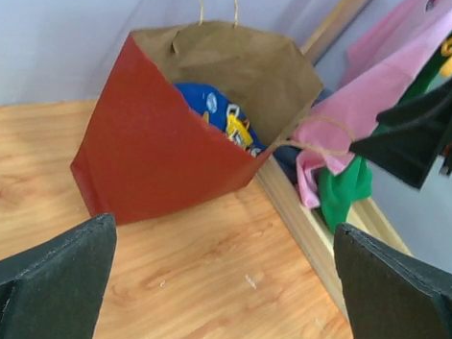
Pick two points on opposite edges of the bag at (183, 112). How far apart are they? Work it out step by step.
Physical span ≈ 37.2 cm
Endpoints: (89, 210), (263, 31)
Span in the image = √((263 - 89)² + (210 - 31)²) = 250 px
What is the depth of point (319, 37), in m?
0.721
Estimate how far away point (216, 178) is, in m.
0.494
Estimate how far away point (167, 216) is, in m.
0.613
